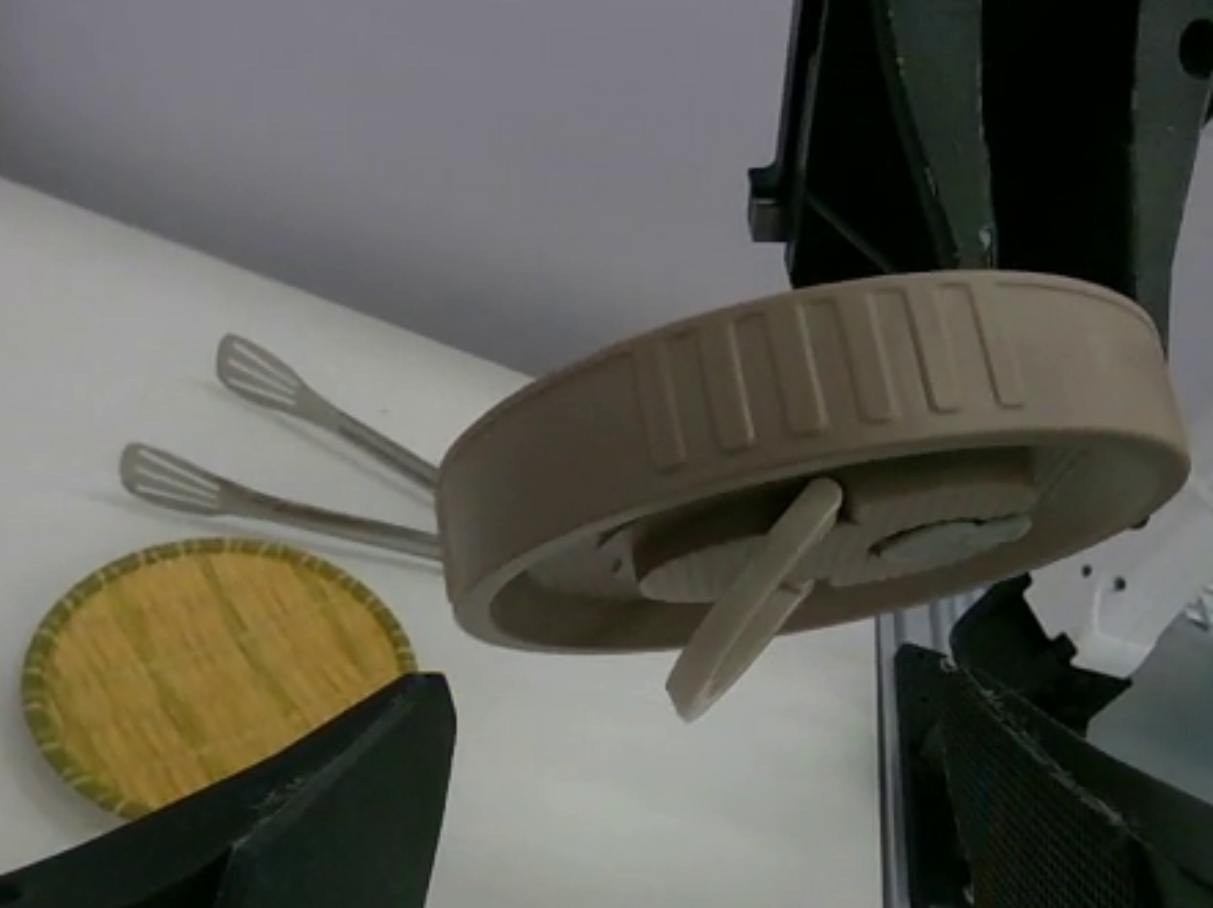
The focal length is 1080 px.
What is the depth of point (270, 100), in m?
0.744
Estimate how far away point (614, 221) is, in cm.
77.9
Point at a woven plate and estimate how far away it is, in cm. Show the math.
Position in the image: (191, 656)
Edges: (34, 738), (351, 579)
Size in the image = √((351 − 34)² + (738 − 579)²) = 355 px
Real size ≈ 17.1 cm
Depth = focal length × real size / size in the image = 1080 × 17.1 / 355 = 52.0 cm
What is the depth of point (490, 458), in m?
0.136
